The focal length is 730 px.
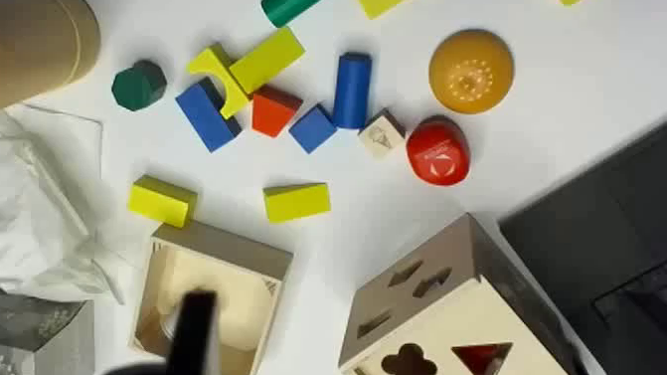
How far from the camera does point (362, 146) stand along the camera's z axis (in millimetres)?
683

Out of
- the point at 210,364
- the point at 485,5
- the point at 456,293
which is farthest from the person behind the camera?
the point at 485,5

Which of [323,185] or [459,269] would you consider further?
[323,185]

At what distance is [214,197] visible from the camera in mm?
714

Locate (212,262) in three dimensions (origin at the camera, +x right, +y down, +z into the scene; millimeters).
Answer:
(-124, 76, 731)

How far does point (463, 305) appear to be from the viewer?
565mm

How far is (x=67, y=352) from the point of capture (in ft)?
2.29

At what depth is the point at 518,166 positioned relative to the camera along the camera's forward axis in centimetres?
67.9

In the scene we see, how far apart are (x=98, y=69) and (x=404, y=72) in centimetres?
28.5

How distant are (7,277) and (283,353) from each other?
0.29 m

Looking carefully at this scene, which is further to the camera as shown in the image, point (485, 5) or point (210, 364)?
point (485, 5)

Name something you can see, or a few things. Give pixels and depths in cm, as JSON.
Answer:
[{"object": "glossy red rounded toy", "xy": [438, 152], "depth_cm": 63.7}, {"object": "open-topped light-wood tray", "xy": [230, 248], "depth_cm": 69.9}]

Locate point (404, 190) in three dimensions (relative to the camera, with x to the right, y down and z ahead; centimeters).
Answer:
(6.5, 0.3, 69.3)

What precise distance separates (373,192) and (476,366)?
0.618ft

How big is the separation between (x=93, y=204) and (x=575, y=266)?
1.548ft

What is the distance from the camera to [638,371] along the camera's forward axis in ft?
0.50

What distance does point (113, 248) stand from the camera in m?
0.74

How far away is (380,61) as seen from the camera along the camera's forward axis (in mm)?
657
